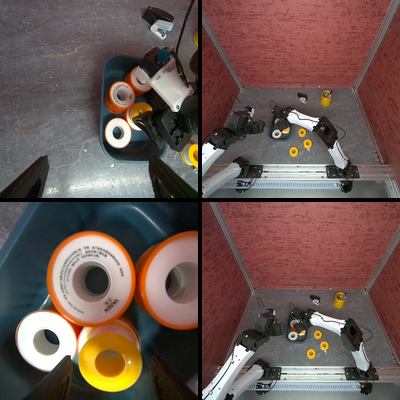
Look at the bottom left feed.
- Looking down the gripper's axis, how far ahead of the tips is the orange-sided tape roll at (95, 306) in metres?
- 0.017 m
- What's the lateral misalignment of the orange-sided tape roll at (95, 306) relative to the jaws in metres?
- 0.012 m to the left
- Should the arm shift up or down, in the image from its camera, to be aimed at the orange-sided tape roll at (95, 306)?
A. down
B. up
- B
